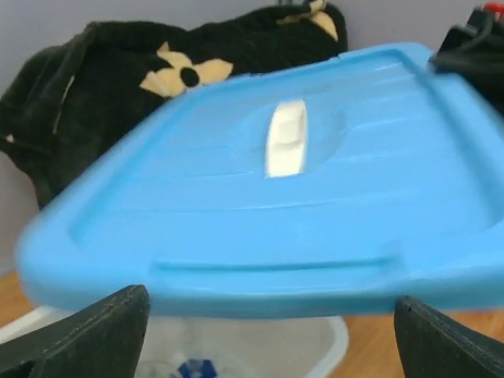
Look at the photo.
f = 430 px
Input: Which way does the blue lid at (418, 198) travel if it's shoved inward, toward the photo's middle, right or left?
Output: Left
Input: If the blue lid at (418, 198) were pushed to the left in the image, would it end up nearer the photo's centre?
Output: Yes
